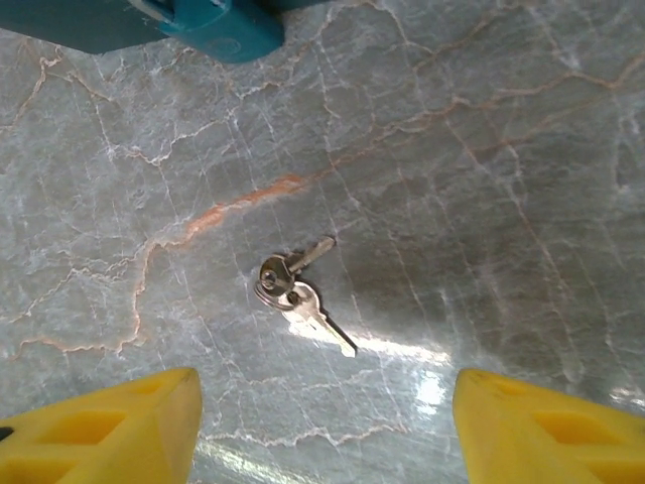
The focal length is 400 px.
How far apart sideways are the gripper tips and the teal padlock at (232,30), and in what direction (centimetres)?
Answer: Measured left/right from the fingertips, the teal padlock at (232,30) sits 2.6 cm to the left.
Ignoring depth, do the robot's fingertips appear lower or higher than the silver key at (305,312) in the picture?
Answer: In the picture, the robot's fingertips appear lower than the silver key at (305,312).
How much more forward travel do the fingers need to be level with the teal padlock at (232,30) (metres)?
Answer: For the fingertips to be even with the teal padlock at (232,30), the arm must advance 0.050 m.
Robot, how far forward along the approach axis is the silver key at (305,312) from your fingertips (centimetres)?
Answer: The axial distance from the jaws to the silver key at (305,312) is 3.7 cm.
